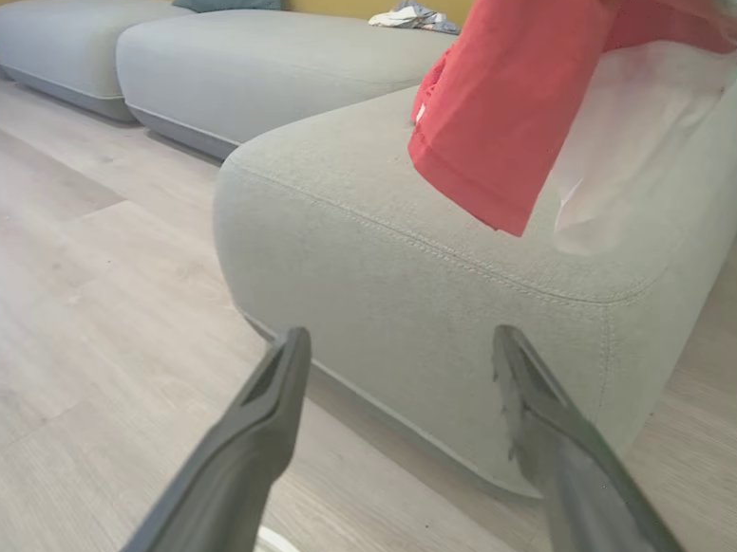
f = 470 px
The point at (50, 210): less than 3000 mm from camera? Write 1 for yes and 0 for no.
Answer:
1
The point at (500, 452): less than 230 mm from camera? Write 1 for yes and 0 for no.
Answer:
0
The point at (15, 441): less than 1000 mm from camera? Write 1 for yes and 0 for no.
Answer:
1
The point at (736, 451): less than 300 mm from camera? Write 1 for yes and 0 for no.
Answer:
0
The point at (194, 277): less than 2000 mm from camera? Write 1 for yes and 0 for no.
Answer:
1
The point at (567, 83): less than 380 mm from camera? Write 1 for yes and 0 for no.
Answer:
1
